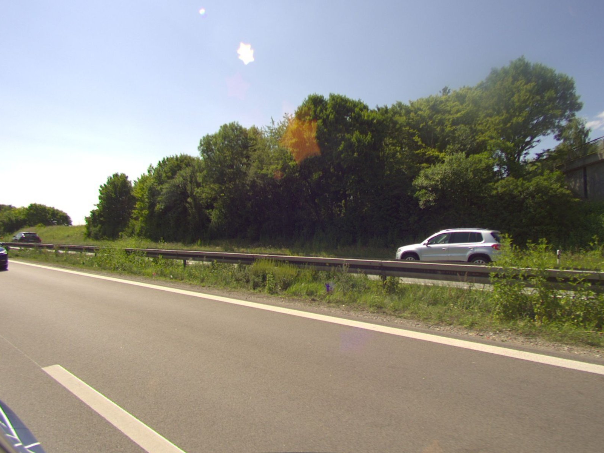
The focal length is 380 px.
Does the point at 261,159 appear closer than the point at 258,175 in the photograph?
Yes

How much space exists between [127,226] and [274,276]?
65101mm

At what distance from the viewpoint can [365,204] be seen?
35904mm

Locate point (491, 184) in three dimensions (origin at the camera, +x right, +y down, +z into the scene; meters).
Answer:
(13.36, -2.91, 26.58)

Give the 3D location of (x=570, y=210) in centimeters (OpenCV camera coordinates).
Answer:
(1768, -106, 2486)

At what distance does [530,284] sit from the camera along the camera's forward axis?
5.93m

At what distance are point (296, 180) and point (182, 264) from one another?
28.9 m

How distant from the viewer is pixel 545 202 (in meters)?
25.3

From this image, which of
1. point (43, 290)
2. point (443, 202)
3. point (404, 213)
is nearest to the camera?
point (43, 290)

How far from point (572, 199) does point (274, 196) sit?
1066 inches

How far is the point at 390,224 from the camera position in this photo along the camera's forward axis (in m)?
32.1

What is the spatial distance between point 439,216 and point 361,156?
8056 mm

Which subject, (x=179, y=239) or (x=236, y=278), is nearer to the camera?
(x=236, y=278)

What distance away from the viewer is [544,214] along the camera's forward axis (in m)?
24.6

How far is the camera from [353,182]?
110 feet

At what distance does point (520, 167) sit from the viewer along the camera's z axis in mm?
28422

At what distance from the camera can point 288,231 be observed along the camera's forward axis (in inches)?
1582

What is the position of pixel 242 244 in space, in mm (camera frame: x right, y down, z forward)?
(-7084, 2059, 44368)

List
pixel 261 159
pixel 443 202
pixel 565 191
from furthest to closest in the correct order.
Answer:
pixel 261 159 > pixel 443 202 > pixel 565 191

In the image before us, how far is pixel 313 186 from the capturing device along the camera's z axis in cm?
3635

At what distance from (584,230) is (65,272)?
28.9m

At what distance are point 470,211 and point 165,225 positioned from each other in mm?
43481

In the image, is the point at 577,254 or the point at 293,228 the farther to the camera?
the point at 293,228
